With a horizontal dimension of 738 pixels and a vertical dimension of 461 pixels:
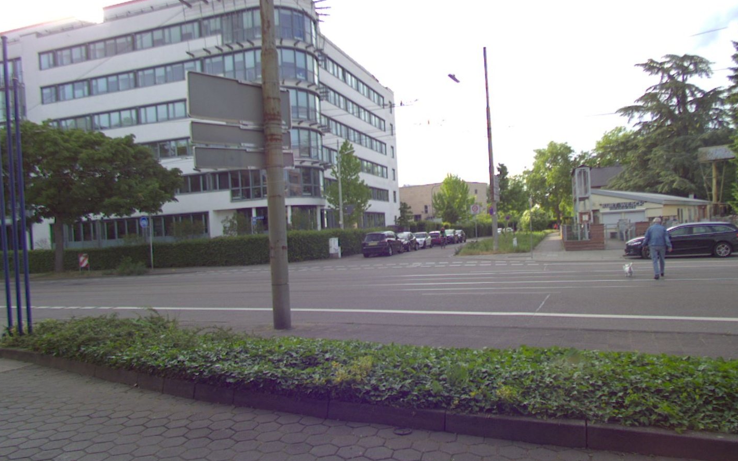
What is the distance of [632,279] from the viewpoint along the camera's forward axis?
14.4 meters

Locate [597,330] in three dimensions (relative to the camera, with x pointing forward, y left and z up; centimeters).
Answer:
(786, -352, -150)

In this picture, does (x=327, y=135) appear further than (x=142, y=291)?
Yes

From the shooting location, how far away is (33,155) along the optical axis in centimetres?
2990

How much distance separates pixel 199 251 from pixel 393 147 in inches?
1761

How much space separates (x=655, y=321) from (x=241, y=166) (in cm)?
765

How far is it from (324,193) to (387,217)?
25082mm

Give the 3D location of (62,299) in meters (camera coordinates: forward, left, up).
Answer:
(19.06, 11.07, -2.44)

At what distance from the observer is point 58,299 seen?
19.0m

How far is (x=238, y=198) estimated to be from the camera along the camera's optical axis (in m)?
46.0

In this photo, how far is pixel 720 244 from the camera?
21.7m

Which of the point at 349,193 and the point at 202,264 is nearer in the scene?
the point at 202,264

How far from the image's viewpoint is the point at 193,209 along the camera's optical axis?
43641mm

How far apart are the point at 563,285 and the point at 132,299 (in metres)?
13.7

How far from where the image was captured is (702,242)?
21.8m

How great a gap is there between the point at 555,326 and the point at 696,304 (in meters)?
3.27

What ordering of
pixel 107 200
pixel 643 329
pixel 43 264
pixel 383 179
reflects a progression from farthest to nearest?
pixel 383 179 > pixel 43 264 > pixel 107 200 > pixel 643 329

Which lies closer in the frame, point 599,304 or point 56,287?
point 599,304

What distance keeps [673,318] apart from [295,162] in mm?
7430

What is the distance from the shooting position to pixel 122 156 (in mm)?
31213

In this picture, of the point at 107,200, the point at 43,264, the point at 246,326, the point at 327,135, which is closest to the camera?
the point at 246,326

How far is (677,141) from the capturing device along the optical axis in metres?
68.4

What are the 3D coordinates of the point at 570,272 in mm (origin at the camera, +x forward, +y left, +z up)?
(17763, -6988, -1415)
